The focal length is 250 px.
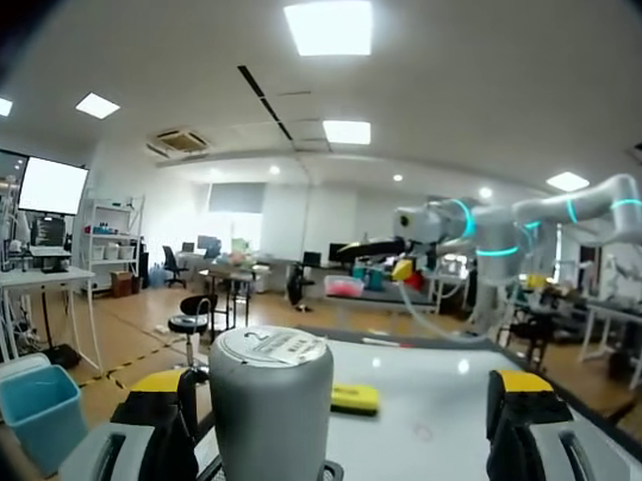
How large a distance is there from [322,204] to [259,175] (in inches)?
57.05

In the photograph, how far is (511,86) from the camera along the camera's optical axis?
144.8 cm

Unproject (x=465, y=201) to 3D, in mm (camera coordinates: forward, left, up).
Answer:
(531, -342, 101)

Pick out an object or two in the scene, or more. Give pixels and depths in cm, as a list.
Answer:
- probe (272, 422): 5.9 cm

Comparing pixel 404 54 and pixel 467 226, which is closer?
pixel 467 226

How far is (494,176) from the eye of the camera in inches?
139.05

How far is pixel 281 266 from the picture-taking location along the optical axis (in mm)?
4907

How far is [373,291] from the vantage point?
182.4 cm

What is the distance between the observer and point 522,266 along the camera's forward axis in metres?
0.437

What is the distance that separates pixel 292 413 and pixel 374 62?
7.772 feet

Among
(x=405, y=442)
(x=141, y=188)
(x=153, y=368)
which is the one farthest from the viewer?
(x=141, y=188)

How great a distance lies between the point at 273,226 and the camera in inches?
193.64

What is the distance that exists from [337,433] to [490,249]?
46.4 cm

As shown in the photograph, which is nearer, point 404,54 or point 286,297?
point 404,54

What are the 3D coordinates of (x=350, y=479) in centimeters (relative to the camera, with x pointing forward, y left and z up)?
(17.4, -2.4, -24.8)

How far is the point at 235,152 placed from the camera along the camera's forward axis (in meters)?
4.155

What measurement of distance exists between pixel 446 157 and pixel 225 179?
4387 mm

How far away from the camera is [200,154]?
418.3cm
